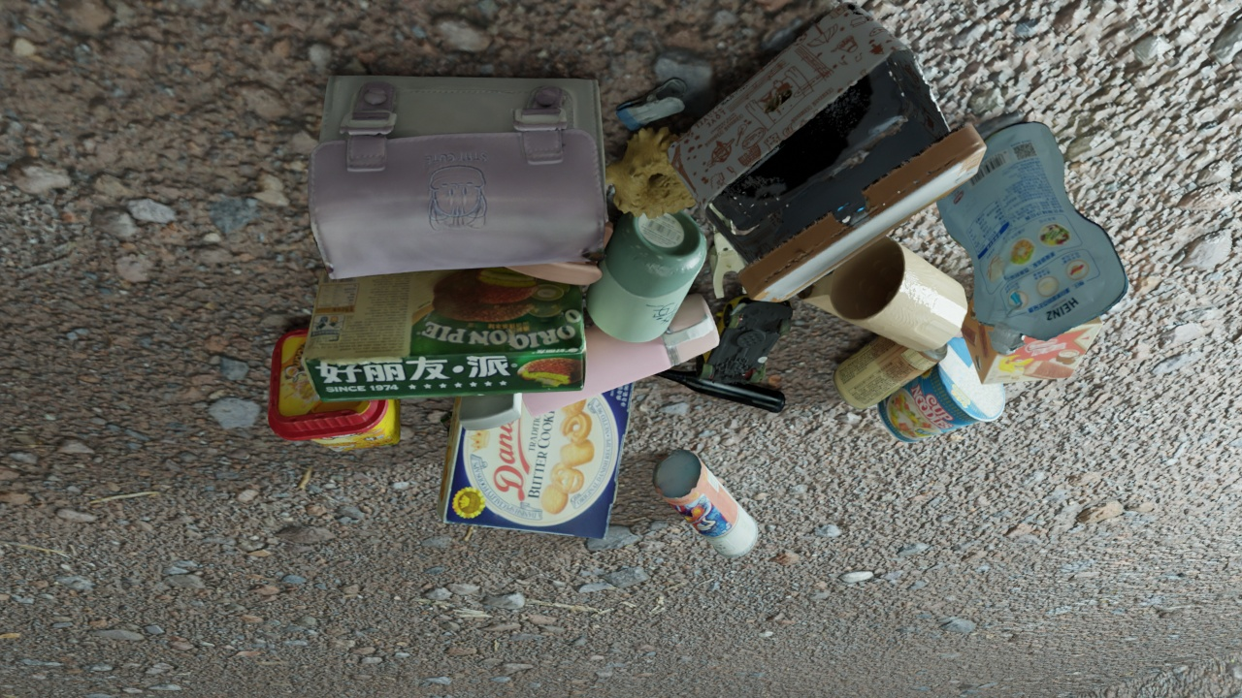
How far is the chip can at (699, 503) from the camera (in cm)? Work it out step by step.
Opposite edges: (663, 458), (748, 553)
Physical span across the view ~ 16.9 cm
Span in the image = sqrt((748 - 663)**2 + (553 - 458)**2) = 127 px
Focal length ~ 890 px
Depth = focal length * physical span / span in the image = 890 * 16.9 / 127 = 118.4 cm
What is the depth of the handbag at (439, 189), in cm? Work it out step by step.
Opposite edges: (309, 176), (604, 176)
Physical span across the view ~ 21.0 cm
Span in the image = 604 - 309 = 295 px
Depth = focal length * physical span / span in the image = 890 * 21.0 / 295 = 63.4 cm
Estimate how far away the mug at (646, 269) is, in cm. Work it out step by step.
Opposite edges: (682, 211), (624, 342)
Physical span across the view ~ 12.7 cm
Span in the image = sqrt((682 - 624)**2 + (342 - 211)**2) = 143 px
Depth = focal length * physical span / span in the image = 890 * 12.7 / 143 = 79.0 cm
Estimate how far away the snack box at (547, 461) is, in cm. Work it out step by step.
Opposite edges: (446, 461), (621, 461)
Physical span across the view ~ 18.4 cm
Span in the image = 621 - 446 = 175 px
Depth = focal length * physical span / span in the image = 890 * 18.4 / 175 = 93.6 cm
